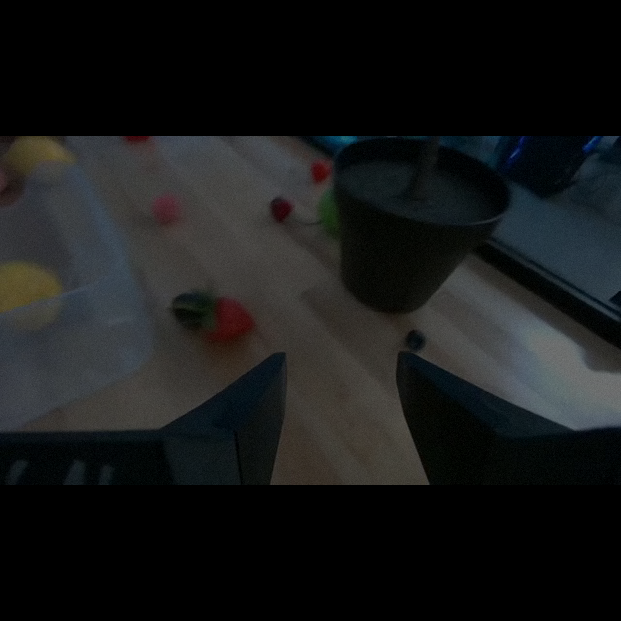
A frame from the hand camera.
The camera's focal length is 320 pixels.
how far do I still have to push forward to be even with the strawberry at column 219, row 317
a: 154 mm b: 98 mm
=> b
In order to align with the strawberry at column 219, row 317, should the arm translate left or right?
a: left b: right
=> a
